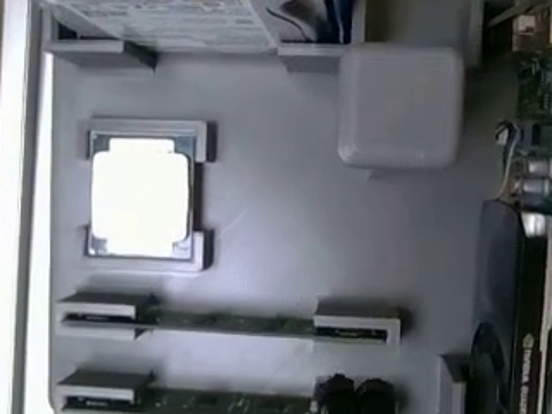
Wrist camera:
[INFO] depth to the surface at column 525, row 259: 21 cm.
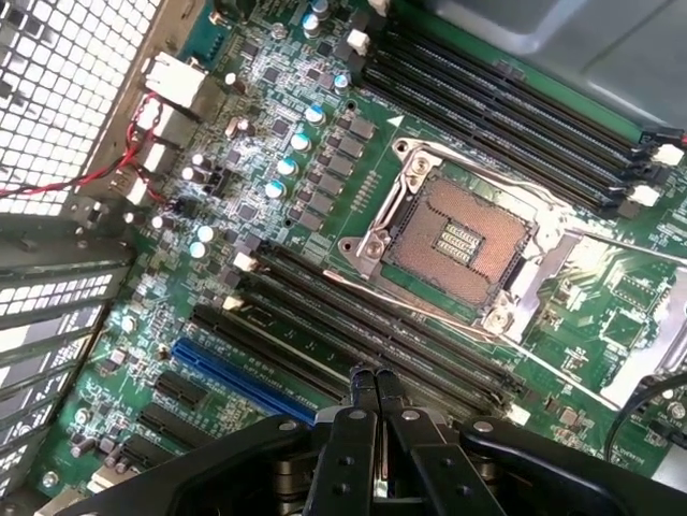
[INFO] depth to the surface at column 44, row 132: 15 cm.
